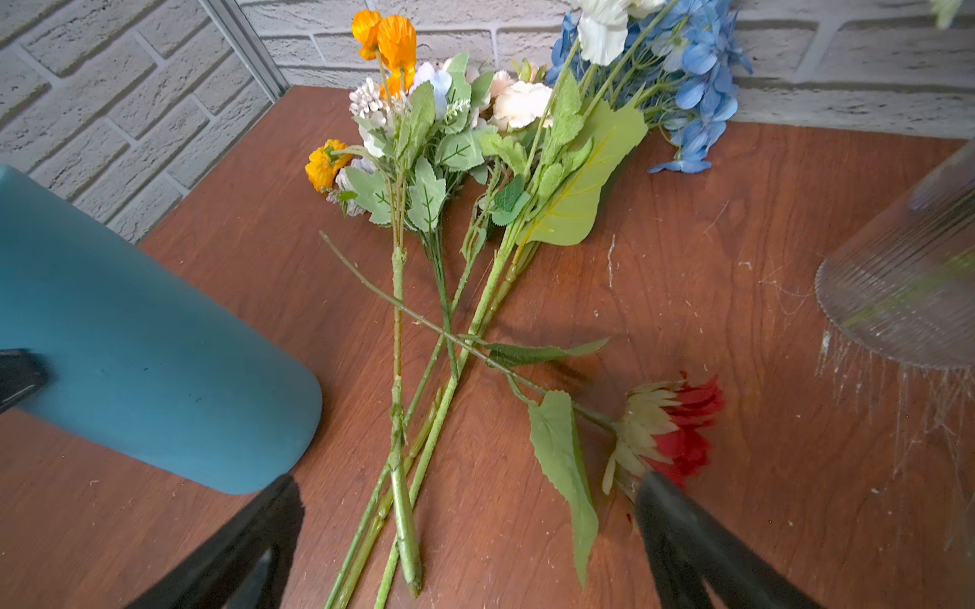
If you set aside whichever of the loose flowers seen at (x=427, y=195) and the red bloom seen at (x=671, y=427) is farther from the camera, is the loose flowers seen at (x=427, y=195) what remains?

no

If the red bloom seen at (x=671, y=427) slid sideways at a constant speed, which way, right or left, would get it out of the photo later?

left

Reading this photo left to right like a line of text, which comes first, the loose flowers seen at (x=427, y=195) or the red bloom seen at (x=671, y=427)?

the loose flowers

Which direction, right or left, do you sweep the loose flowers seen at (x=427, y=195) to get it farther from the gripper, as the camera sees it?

left

